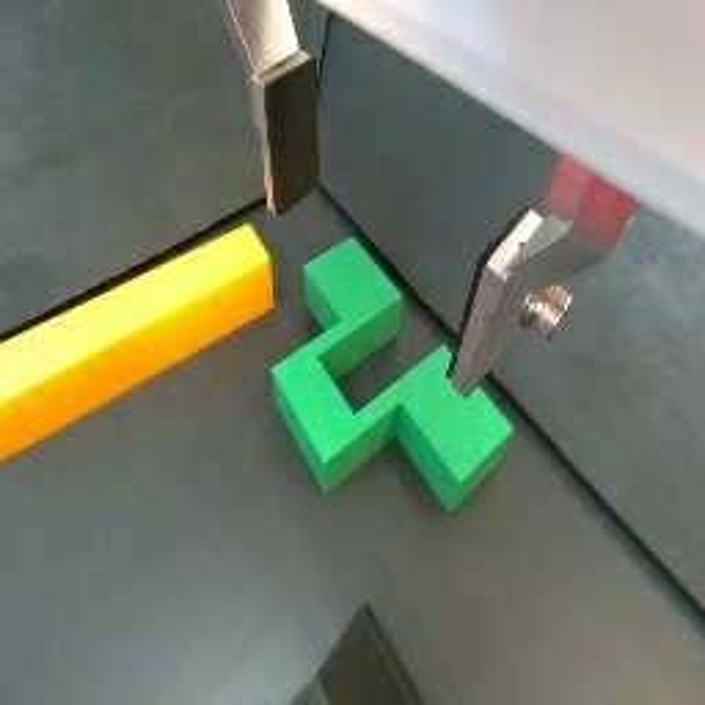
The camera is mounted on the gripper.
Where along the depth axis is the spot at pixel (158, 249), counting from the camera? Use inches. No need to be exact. The spot at pixel (158, 249) sits about 14 inches away.
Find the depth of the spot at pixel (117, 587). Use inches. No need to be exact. Looks like 9 inches.
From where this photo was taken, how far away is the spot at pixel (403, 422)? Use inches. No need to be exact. The spot at pixel (403, 422) sits about 10 inches away.
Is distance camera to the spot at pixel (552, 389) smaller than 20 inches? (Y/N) Y
